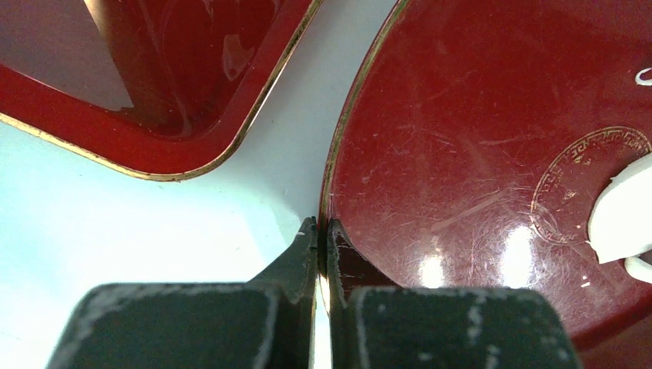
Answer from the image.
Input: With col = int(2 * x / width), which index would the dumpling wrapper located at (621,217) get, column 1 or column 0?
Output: column 1
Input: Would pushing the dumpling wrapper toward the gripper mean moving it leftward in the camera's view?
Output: yes
